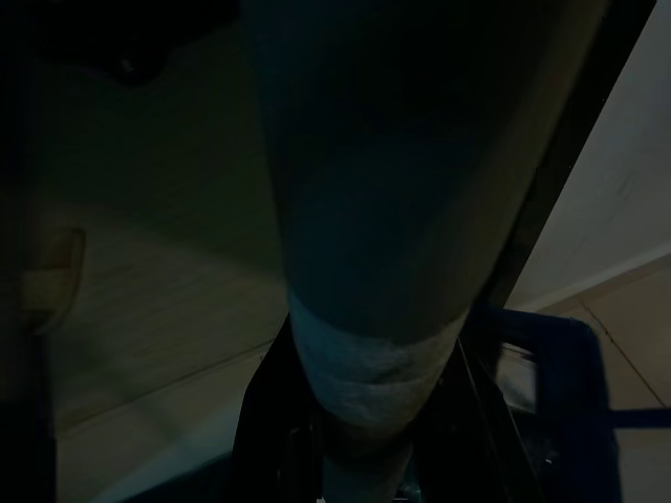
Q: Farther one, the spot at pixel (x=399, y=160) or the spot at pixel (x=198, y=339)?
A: spot at pixel (x=198, y=339)
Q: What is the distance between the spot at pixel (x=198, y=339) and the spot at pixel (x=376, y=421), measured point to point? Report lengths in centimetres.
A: 81.6
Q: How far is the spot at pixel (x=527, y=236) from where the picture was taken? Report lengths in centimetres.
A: 44.7
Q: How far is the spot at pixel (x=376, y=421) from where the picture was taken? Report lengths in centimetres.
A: 6.6
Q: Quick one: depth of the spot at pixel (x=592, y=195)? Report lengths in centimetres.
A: 42.5
